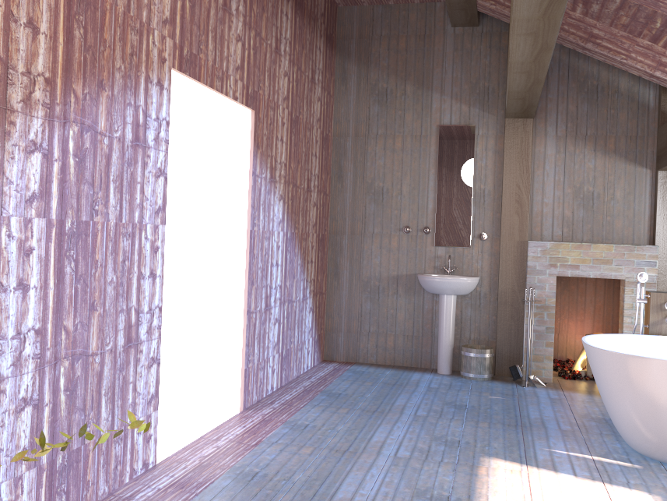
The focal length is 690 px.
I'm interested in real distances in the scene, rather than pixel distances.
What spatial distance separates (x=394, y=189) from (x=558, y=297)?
233 centimetres

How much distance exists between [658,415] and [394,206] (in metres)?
3.50

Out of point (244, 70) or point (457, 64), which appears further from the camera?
point (457, 64)

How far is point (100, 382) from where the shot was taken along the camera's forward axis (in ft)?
10.5

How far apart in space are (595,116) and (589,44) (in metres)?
0.86

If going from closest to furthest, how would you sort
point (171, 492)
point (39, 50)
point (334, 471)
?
point (39, 50)
point (171, 492)
point (334, 471)

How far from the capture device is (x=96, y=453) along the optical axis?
3188mm

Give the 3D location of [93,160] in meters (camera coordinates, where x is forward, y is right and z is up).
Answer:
(3.06, -1.07, 0.40)

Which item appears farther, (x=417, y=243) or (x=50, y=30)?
(x=417, y=243)

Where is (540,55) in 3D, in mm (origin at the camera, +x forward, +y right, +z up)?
(4355, 1309, 1231)

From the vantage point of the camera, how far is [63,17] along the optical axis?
281cm

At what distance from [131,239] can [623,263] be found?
4608 millimetres

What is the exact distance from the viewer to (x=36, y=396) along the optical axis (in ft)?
9.07

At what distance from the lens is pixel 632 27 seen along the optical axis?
5596 millimetres

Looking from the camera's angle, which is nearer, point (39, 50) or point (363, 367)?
point (39, 50)

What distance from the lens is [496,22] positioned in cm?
669

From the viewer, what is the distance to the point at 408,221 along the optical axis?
6906 millimetres

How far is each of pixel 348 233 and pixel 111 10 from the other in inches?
165

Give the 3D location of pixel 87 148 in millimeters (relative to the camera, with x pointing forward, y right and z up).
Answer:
(3011, -1078, 447)

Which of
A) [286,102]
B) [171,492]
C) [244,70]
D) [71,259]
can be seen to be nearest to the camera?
[71,259]

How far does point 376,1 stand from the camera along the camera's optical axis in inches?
271

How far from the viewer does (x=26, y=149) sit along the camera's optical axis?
8.64 feet

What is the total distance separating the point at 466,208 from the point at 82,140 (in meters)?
4.46
